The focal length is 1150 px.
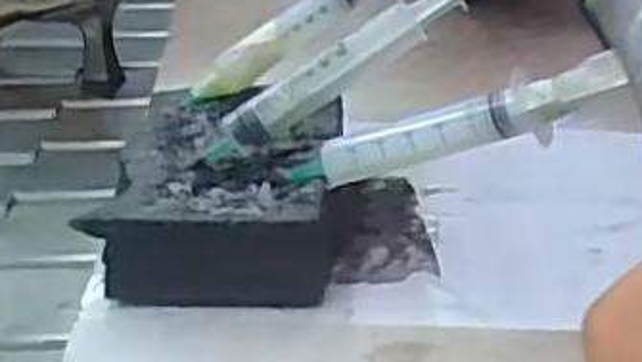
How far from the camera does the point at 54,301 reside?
1.656ft

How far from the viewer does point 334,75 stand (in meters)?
0.413

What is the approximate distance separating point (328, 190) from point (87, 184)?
240 mm

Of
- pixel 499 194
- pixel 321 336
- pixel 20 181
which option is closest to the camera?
pixel 321 336

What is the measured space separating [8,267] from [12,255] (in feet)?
0.034

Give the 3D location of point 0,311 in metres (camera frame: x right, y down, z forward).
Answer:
(-0.135, 0.055, 0.503)

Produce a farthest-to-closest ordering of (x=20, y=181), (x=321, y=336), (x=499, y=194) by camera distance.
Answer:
(x=20, y=181), (x=499, y=194), (x=321, y=336)

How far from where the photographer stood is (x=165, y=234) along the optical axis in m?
0.389

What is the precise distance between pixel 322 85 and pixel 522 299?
4.11 inches

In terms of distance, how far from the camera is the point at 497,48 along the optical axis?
64.4 centimetres

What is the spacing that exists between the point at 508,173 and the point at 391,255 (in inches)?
3.00

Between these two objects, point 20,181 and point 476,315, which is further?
point 20,181

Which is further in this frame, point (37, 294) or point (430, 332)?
point (37, 294)

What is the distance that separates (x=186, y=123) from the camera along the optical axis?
466 mm

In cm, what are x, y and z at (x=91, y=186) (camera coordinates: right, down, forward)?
(-11.8, 0.3, 60.4)

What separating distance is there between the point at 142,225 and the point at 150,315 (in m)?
0.032

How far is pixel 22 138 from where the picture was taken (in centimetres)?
67.3

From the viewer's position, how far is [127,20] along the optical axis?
34.00 inches

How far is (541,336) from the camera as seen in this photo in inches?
14.93

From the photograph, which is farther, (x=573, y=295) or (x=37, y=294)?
(x=37, y=294)

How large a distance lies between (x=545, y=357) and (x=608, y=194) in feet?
0.380

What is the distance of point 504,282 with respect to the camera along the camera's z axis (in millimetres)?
410

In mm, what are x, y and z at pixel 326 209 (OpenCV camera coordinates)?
(2, 10, 401)
